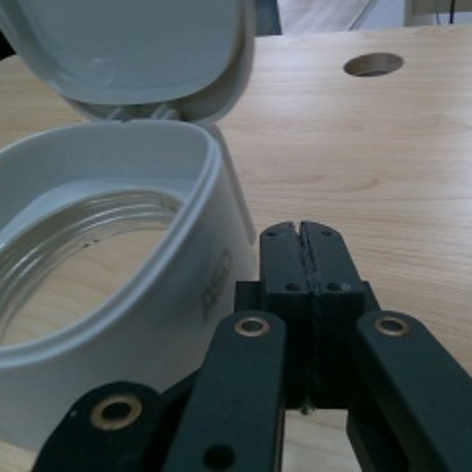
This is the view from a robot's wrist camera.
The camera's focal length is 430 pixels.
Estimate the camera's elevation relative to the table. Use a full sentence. The lens's height over the table is 151 mm.
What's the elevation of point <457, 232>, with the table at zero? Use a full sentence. Measured up from the table, point <457, 232> is at 0 mm.
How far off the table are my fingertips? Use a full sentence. The fingertips are 71 mm off the table.
